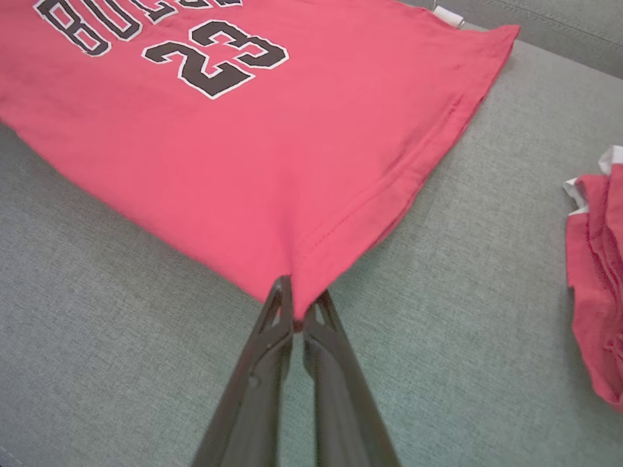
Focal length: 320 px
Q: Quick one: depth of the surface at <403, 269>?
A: Its depth is about 18.6cm.
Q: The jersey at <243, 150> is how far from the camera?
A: About 18.7cm from the camera.
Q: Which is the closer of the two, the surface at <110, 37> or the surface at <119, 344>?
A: The surface at <119, 344>.
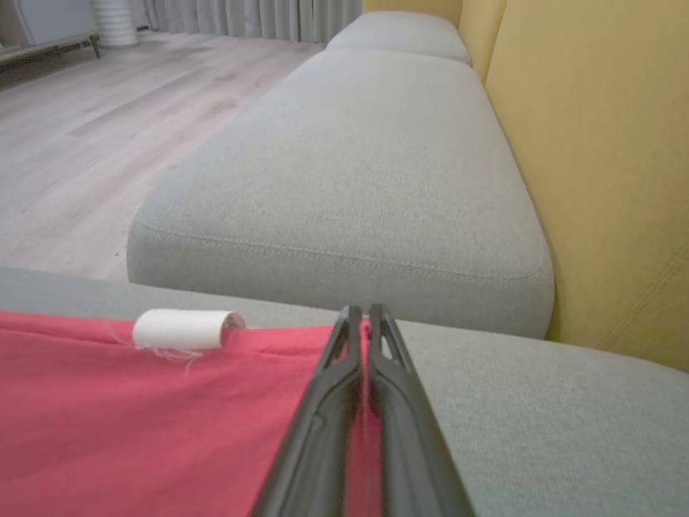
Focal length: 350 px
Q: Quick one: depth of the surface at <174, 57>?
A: Its depth is about 251.0cm.
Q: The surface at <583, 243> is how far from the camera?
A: About 40.4cm from the camera.
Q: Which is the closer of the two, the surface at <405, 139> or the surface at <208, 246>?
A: The surface at <208, 246>.
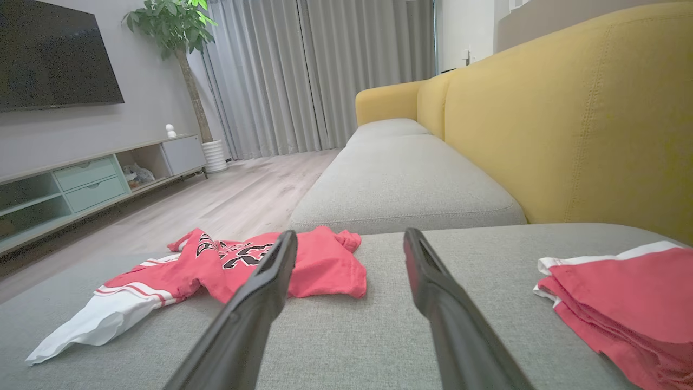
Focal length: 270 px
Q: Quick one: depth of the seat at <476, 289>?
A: Its depth is about 27.6cm.
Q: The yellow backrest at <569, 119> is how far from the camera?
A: About 46.0cm from the camera.
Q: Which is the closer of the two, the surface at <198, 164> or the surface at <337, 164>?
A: The surface at <337, 164>.
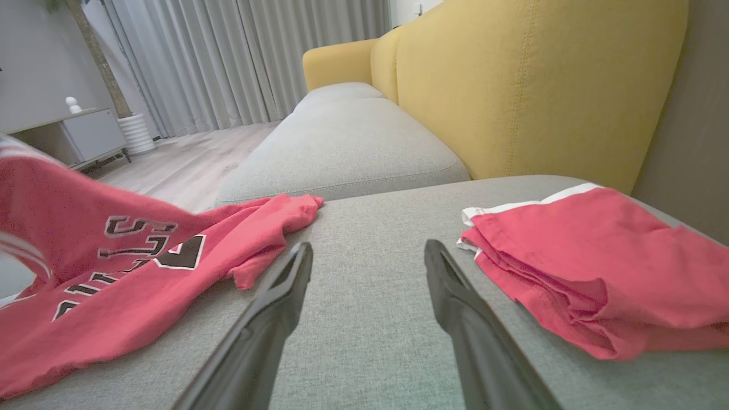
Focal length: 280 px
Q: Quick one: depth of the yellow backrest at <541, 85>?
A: Its depth is about 44.0cm.
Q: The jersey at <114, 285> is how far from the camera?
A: About 23.6cm from the camera.
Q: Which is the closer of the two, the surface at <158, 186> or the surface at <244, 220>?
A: The surface at <244, 220>.
